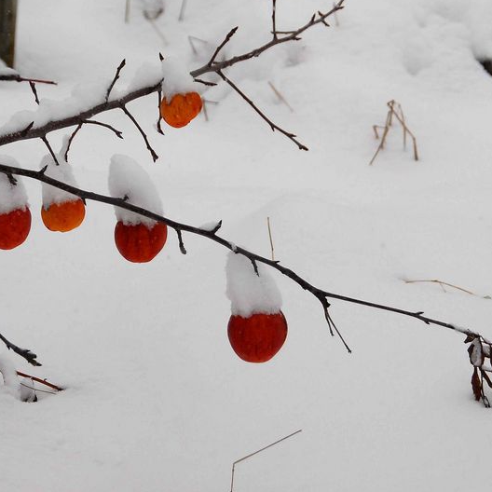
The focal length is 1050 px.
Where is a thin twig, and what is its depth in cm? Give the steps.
Position in the image: (262, 114)
Edge pixels: (217, 72), (307, 150)
Apparent size = √((307 − 217)² + (150 − 72)²) = 119 px
True size ≈ 12.1 cm
Distance = focal length × true size / apparent size = 1050 × 12.1 / 119 = 106.8 cm
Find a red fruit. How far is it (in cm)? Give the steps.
Position in the image: (257, 335)
Edge pixels: (230, 341), (288, 329)
Apparent size = √((288 − 230)² + (341 − 329)²) = 59 px
True size ≈ 5.8 cm
Distance = focal length × true size / apparent size = 1050 × 5.8 / 59 = 103.2 cm
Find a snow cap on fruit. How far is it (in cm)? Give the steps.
Position in the image: (132, 190)
Edge pixels: (116, 155), (150, 225)
Apparent size = √((150 − 116)² + (225 − 155)²) = 78 px
True size ≈ 7.7 cm
Distance = focal length × true size / apparent size = 1050 × 7.7 / 78 = 103.7 cm
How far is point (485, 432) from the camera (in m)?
1.239
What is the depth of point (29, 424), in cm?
128.0
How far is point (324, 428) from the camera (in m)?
1.279
